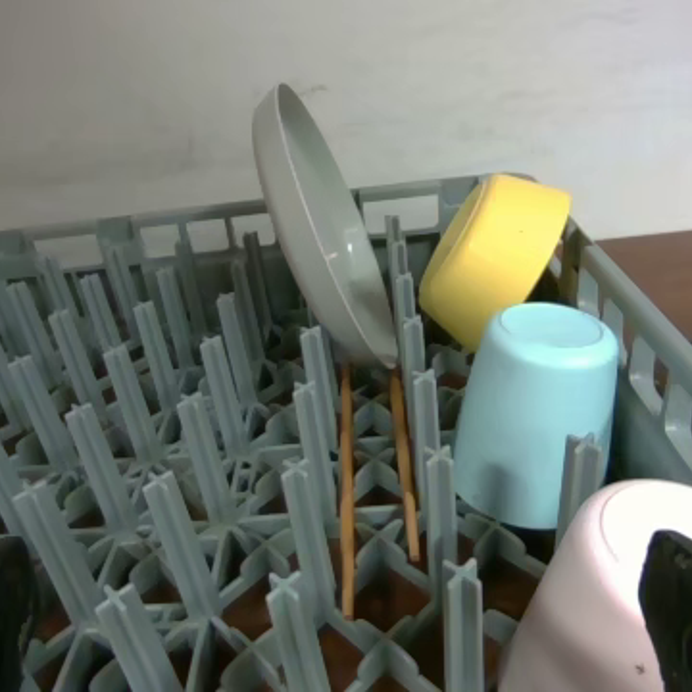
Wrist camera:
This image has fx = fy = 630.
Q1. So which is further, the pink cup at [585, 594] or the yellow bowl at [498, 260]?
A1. The yellow bowl

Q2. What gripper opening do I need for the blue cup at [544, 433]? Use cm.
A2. 6.5 cm

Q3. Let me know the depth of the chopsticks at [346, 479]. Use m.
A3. 0.322 m

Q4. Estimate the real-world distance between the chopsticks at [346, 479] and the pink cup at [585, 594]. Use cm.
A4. 17.1 cm

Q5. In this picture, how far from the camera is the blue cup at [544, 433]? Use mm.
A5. 261 mm

